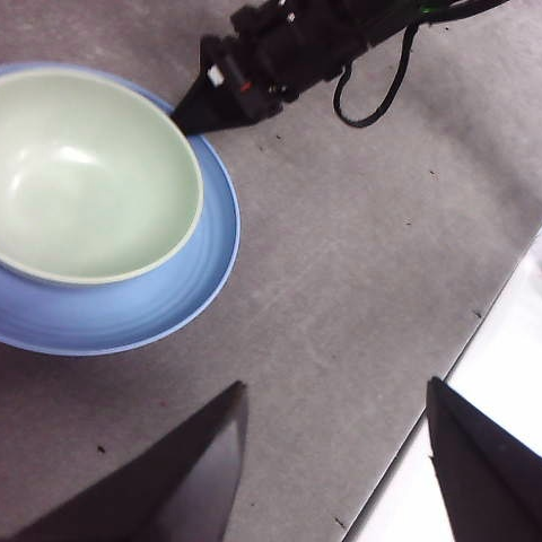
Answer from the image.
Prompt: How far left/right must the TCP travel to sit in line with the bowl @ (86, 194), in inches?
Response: 6.5 in to the left

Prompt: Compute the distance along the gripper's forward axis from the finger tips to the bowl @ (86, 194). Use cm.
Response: approx. 22.7 cm

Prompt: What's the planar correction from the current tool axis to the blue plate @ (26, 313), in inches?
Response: 7.0 in to the left; 2.1 in down

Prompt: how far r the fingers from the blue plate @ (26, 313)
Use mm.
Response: approx. 243 mm

